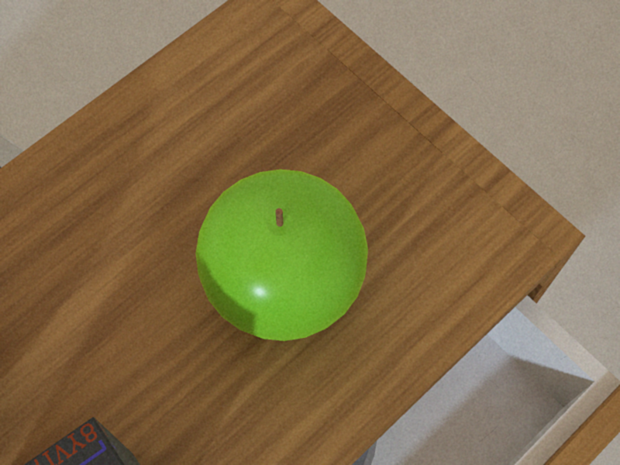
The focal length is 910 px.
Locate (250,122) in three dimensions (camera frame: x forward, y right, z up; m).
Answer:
(0.402, -0.026, 0.049)

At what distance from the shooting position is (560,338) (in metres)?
0.394

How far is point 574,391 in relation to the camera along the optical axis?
0.411m

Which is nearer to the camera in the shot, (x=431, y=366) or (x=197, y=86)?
(x=431, y=366)

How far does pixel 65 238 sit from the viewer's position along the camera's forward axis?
1.248 feet

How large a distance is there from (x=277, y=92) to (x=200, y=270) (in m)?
0.110

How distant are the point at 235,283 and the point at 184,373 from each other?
5.9cm

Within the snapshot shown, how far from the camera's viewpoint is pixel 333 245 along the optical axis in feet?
1.051

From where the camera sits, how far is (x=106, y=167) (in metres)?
0.393

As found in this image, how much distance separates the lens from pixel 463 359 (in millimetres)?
443

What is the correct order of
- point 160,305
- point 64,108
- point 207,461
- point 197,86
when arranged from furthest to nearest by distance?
point 64,108, point 197,86, point 160,305, point 207,461

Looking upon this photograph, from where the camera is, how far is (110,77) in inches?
69.54

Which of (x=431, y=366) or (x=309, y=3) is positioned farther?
(x=309, y=3)

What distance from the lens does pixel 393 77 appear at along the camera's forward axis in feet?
1.348

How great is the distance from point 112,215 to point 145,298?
4.1 cm

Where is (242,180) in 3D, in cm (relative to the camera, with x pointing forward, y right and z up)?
(33.7, -2.5, 1.9)

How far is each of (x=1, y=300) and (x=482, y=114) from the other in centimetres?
146.1

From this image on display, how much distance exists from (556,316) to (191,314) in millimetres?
1304

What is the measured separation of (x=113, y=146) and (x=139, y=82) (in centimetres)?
3.4

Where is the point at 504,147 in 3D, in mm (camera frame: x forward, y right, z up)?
(1707, 365, 160)

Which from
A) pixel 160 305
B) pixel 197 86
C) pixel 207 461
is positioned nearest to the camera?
pixel 207 461

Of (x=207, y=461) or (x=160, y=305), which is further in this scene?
(x=160, y=305)

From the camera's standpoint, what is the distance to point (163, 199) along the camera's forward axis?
0.388 meters
